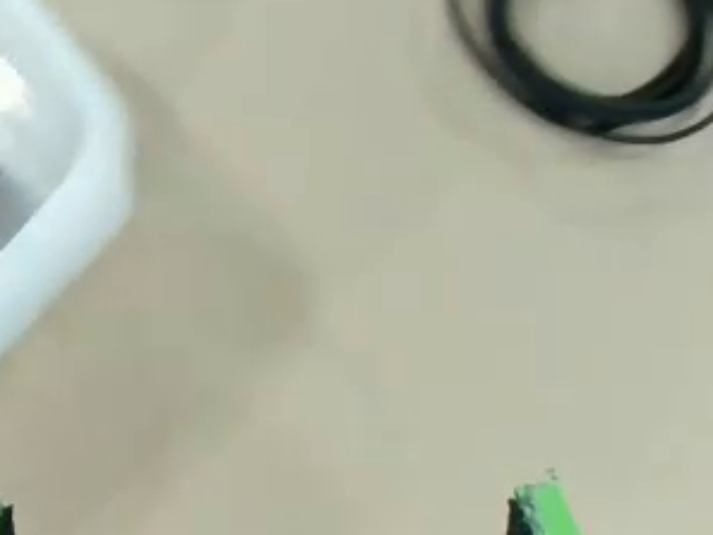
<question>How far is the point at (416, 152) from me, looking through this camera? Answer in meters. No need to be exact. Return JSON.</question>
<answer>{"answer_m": 0.42}</answer>
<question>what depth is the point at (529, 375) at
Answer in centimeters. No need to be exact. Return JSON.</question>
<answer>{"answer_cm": 40}</answer>
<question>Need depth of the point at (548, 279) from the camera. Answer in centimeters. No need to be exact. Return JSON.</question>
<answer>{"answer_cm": 41}</answer>
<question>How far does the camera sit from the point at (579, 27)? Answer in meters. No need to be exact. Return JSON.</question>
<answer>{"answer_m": 0.43}</answer>
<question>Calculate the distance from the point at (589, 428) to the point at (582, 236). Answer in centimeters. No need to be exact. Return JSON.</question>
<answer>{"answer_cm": 9}</answer>
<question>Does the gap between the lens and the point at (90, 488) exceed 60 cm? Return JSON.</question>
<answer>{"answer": false}</answer>
